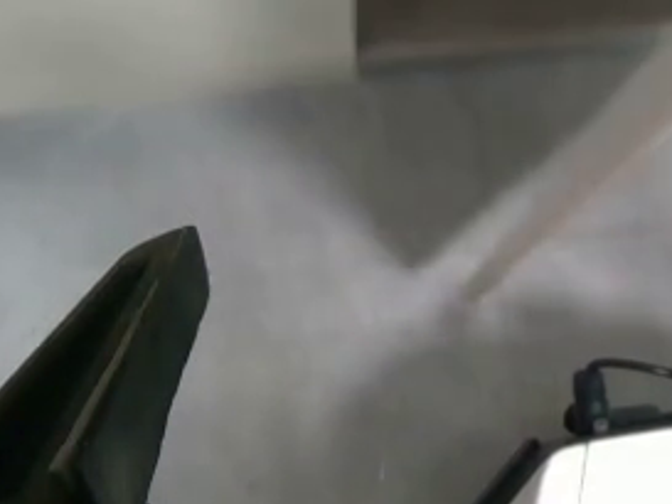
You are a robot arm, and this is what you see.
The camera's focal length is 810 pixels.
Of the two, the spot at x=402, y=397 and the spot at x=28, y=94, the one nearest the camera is the spot at x=28, y=94.
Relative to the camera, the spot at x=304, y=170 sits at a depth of 80.3 centimetres.
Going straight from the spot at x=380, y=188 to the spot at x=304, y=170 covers 7.6 centimetres.
